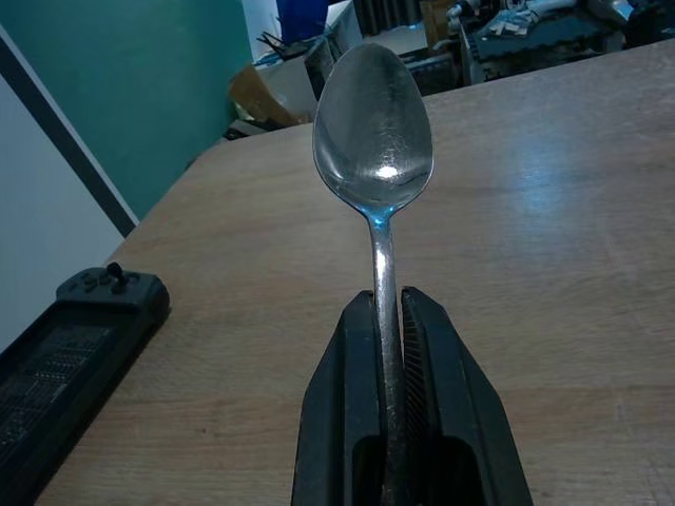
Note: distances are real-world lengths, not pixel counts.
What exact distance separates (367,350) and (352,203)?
0.06 meters

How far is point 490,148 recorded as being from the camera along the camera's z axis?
333 millimetres

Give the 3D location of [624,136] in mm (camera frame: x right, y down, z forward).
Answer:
(198, -76, 289)

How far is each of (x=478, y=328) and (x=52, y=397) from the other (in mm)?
225

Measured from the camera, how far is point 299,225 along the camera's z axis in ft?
1.09

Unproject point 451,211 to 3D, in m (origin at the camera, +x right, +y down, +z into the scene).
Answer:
(0.077, -0.024, 0.283)

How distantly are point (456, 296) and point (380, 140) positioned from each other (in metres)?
0.12

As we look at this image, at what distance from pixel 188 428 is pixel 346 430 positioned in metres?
0.18

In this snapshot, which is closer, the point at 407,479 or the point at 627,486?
the point at 407,479

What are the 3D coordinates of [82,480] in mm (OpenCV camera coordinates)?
(-123, 114, 208)

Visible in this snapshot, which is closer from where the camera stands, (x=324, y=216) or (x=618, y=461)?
(x=618, y=461)

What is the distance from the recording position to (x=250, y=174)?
443mm

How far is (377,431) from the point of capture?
65 millimetres

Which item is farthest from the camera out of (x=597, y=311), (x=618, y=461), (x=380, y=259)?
(x=597, y=311)

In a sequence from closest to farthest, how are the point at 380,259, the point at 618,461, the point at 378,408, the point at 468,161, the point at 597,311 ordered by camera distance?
the point at 378,408, the point at 380,259, the point at 618,461, the point at 597,311, the point at 468,161

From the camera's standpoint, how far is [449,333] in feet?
0.27

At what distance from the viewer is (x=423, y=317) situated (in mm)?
87

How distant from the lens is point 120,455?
21.2cm

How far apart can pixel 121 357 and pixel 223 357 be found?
0.07 meters

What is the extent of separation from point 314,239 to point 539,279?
0.15 metres

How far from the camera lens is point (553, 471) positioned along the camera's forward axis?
0.15 meters

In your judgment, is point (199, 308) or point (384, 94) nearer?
point (384, 94)

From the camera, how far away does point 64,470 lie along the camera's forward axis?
21.5 cm
